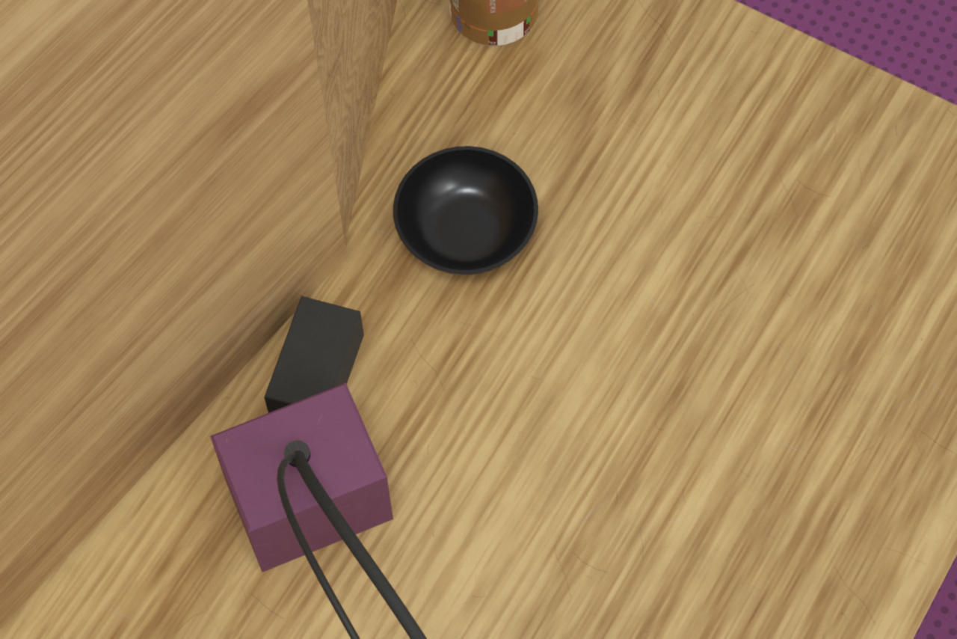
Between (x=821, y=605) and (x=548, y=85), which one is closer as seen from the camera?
(x=821, y=605)

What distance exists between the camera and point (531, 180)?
1464 millimetres

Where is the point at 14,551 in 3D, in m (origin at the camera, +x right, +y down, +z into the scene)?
(-0.287, 0.143, 1.269)

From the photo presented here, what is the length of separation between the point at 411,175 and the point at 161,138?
1.142 ft

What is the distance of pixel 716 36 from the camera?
59.61 inches

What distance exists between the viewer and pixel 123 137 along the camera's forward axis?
1.074m

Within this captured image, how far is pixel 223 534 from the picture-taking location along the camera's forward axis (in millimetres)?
1352

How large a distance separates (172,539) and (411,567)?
159 millimetres

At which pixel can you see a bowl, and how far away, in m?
[465, 210], 1.449 m

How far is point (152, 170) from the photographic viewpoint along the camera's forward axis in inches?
44.17

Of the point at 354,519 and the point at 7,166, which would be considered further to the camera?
the point at 354,519

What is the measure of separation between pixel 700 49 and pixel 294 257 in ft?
1.178

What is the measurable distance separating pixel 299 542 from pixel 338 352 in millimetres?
250

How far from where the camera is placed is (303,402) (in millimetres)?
1304

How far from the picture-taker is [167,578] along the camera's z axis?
1339 mm

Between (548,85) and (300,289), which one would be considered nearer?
(300,289)

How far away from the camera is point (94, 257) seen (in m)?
1.126

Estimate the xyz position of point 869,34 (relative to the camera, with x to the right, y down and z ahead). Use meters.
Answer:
(0.477, -0.347, 2.507)
